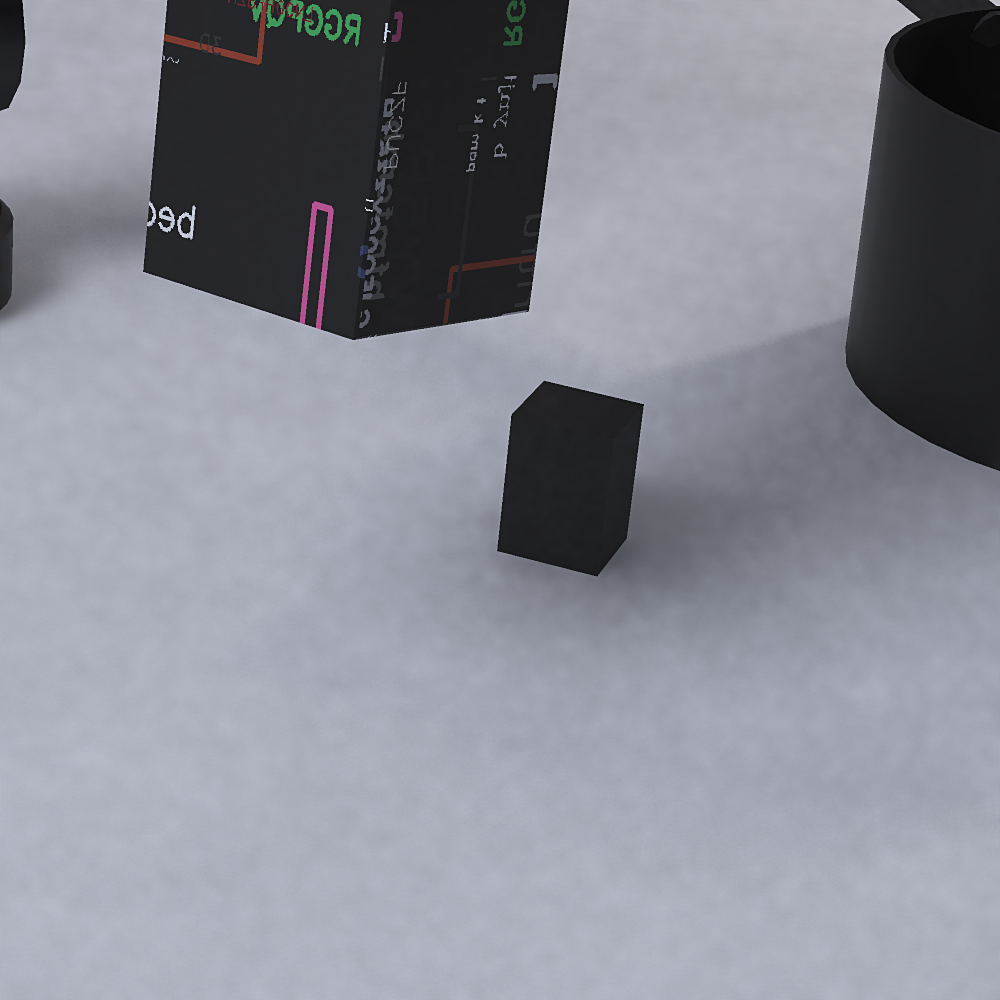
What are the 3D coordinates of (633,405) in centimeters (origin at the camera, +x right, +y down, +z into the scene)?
(4.1, -2.9, 86.7)

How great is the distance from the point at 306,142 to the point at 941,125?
13.51 inches

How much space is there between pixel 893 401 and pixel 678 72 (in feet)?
1.274

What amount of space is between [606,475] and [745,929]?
18.9cm

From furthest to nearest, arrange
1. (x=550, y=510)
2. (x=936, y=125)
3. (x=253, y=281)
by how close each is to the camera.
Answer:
1. (x=936, y=125)
2. (x=550, y=510)
3. (x=253, y=281)

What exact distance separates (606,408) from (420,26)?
0.237 metres

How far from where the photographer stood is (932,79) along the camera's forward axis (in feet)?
3.451

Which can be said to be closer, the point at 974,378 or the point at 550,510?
the point at 550,510

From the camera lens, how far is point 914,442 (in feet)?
3.204

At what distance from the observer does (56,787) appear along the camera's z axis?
2.393 ft

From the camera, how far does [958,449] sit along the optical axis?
3.181ft

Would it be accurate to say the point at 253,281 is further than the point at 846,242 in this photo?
No

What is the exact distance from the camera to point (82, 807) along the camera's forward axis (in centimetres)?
72.2

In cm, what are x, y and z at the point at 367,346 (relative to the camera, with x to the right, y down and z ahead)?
(-4.7, -5.5, 100.7)

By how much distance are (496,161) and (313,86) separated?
52 millimetres

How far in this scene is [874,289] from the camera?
996 millimetres

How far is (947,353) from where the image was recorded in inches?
37.85

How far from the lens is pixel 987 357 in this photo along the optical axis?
0.950m

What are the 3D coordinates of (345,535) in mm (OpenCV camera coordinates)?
(-48, 11, 873)

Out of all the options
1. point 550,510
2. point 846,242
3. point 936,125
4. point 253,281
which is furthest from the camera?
point 846,242

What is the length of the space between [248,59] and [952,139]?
1.124ft

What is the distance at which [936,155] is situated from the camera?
0.945 meters

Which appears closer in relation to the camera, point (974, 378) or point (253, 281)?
point (253, 281)
